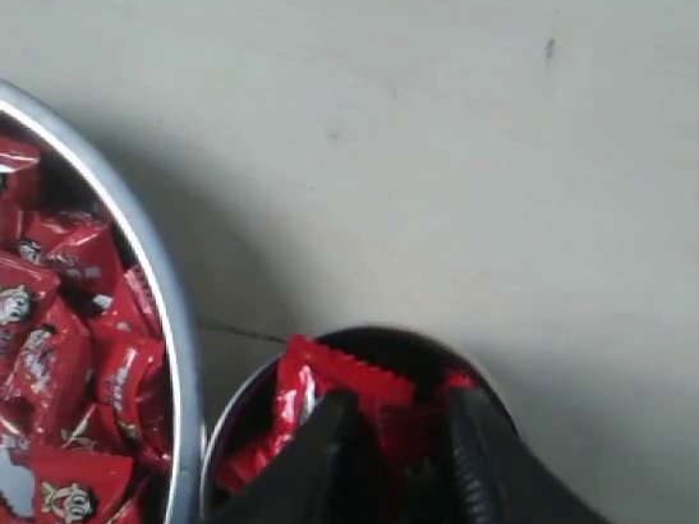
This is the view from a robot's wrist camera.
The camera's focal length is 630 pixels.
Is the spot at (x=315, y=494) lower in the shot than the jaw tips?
Yes.
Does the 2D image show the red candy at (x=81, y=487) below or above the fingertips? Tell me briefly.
In the 2D image, the red candy at (x=81, y=487) is below the fingertips.
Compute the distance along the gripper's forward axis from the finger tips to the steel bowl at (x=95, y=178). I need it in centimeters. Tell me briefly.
It's 7.5 centimeters.
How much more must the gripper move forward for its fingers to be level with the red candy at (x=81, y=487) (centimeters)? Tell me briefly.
That'd be 4.5 centimeters.
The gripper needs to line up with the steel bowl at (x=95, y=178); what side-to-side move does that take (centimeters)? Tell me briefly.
Best guess: 8.6 centimeters to the left.
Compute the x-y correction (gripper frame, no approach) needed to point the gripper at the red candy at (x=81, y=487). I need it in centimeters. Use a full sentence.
The gripper should go 9.0 centimeters to the left and 4.8 centimeters down.
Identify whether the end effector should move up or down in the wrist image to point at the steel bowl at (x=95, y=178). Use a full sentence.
Shift up, then it points at the steel bowl at (x=95, y=178).
